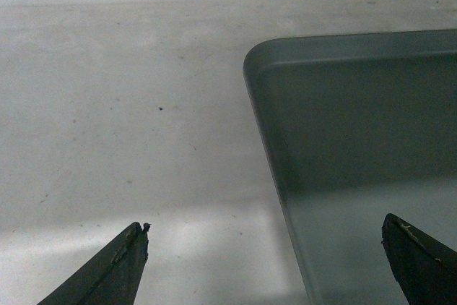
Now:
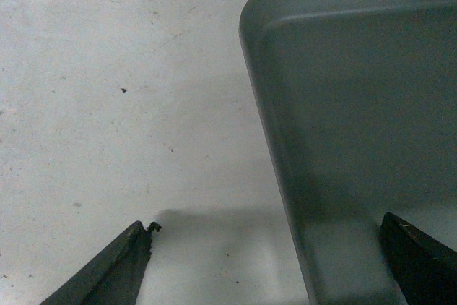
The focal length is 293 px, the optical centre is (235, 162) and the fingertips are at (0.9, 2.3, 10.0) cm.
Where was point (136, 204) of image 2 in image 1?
[170, 182]
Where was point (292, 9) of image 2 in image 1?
[280, 57]
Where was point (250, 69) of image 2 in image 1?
[250, 96]
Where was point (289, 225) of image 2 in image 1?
[277, 192]
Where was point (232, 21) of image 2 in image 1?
[237, 64]
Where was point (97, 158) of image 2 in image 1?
[142, 152]
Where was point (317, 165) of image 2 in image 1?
[296, 151]
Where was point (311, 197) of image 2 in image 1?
[292, 172]
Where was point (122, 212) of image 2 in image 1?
[160, 187]
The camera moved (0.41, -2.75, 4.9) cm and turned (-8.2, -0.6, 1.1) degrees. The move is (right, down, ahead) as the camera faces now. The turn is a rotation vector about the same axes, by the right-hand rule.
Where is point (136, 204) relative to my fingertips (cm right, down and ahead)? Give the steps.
In image 1: (170, 182)
Lens distortion: small
Corrected for the turn = (170, 182) rotated by (8.2, 0.6, -1.1) degrees = (173, 141)
Disparity in y = 141 - 204 = -63 px
Pixels from centre = 141 - 162 = -21 px
Depth = (focal length · move down - pixels from centre · move ahead) / disparity = (293 · (-2.75) - (-21) · 4.9) / (-63) = (-805.75 - (-102.9)) / (-63) = -702.85 / (-63) = 11.2 cm
Right of the camera = (x - centre x) · depth / focal length = (136 - 235) · 11.2 / 293 = -3.8 cm
Down from the camera = (y - centre y) · depth / focal length = (204 - 162) · 11.2 / 293 = 1.6 cm
From the fingertips = (right, down, depth) - fingertips = (-3.8, 1.6, 11.2) - (0.9, 2.3, 10.0) = (-4.7, -0.7, 1.2) cm
If I closed now, would that point be between the fingertips? maybe
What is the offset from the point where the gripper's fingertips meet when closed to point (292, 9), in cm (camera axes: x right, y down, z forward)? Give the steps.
In image 1: (280, 57)
Lens distortion: small
Corrected for the turn = (280, 57) rotated by (8.2, 0.6, -1.1) degrees = (284, 6)
Disparity in x = 284 - 292 = -8 px, too small to triangulate
Estimated depth ≈ 15.2 cm
Right of the camera = (x - centre x) · depth / focal length = (292 - 235) · 15.2 / 293 = 3.0 cm
Down from the camera = (y - centre y) · depth / focal length = (9 - 162) · 15.2 / 293 = -7.9 cm
From the fingertips = (right, down, depth) - fingertips = (3.0, -7.9, 15.2) - (0.9, 2.3, 10.0) = (2.1, -10.2, 5.2) cm
If I closed now, would that point be between the fingertips? no
